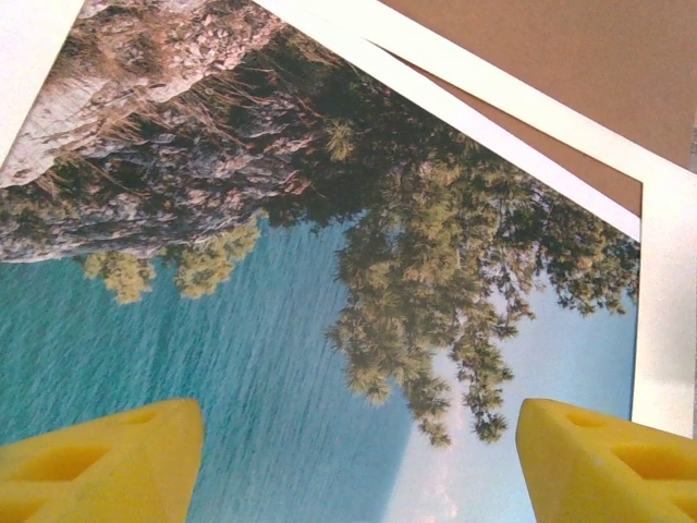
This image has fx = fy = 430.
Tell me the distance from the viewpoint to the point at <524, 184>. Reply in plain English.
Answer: Estimated at 23.0cm.
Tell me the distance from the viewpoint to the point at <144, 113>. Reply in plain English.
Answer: Estimated at 16.5cm.
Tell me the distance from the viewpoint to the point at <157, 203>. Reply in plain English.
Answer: Estimated at 16.1cm.
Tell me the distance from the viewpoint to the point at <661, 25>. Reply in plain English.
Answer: Estimated at 30.5cm.
